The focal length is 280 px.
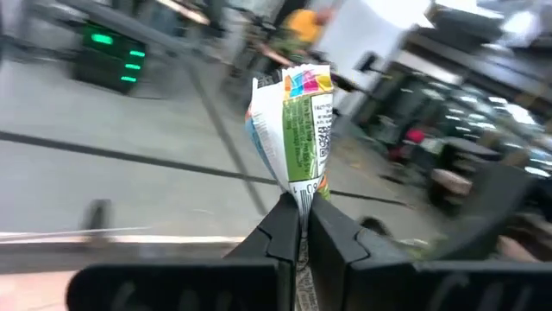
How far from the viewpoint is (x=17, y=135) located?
1517mm

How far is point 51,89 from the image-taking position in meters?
1.999

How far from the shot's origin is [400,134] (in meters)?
5.023

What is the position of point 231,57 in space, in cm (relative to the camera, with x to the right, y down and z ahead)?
(-67.2, -144.9, 402.8)

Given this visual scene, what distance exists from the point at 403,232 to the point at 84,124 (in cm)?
328.9

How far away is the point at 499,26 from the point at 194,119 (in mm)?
4719

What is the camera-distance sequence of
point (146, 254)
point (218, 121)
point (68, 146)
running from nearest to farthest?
point (146, 254) < point (68, 146) < point (218, 121)

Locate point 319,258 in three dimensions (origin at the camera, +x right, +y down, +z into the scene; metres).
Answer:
(0.012, 0.029, 0.080)

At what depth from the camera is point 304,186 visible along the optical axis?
96 mm

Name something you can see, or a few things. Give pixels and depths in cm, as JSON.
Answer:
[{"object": "granola bar", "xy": [297, 121], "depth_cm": 9.8}]

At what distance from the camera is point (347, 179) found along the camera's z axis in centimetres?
375.3

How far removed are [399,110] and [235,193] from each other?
397.7cm

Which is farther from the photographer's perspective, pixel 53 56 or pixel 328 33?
pixel 328 33

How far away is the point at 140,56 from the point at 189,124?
715 millimetres

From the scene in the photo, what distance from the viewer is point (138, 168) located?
1.797m

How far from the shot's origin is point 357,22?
4.124 m

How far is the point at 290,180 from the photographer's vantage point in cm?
9.7

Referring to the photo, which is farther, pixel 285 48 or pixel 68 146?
pixel 285 48
